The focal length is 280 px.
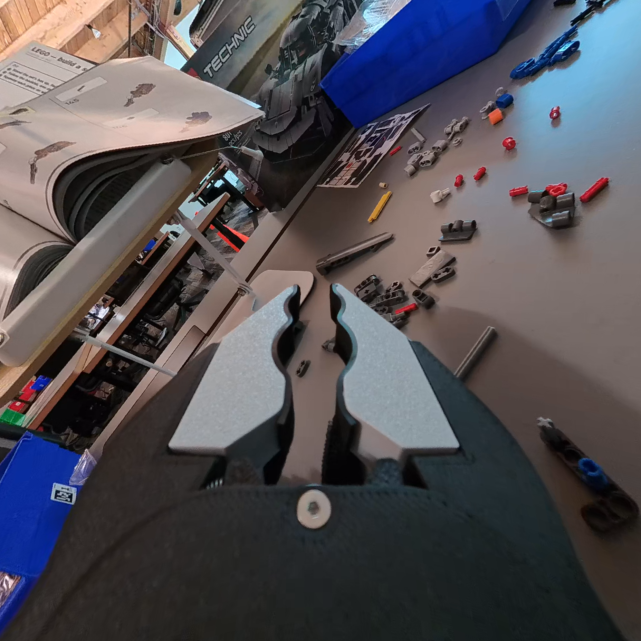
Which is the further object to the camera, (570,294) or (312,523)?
(570,294)

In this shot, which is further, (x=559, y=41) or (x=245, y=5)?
(x=245, y=5)

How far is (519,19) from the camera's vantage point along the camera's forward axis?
0.349 meters

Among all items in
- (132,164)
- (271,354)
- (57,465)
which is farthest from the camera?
(57,465)

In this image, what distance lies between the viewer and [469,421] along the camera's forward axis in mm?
70

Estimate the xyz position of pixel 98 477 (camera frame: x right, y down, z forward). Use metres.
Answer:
(-0.046, 0.032, 0.057)

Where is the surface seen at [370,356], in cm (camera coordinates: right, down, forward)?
(1.6, 1.1, 8.8)

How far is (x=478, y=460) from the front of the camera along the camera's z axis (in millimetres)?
61

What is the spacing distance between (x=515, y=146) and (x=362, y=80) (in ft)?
1.150

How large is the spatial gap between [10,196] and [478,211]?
36.3cm

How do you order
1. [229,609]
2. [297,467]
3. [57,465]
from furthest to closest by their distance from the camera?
[57,465] → [297,467] → [229,609]

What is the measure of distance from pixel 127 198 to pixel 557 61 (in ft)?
1.297

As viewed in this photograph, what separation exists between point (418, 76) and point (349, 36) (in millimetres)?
159

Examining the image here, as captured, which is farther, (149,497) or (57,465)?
(57,465)

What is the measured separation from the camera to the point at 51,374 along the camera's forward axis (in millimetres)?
2836

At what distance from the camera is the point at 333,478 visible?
16.6 centimetres

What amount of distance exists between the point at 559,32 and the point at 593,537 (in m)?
0.426

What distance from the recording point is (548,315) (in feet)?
0.468

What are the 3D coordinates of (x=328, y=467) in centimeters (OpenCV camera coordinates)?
(0.5, 9.0, 17.2)

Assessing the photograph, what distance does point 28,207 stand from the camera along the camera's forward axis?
8.19 inches

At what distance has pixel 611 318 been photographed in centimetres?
12.5

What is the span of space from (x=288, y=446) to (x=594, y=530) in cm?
15.8

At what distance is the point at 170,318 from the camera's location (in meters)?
4.013
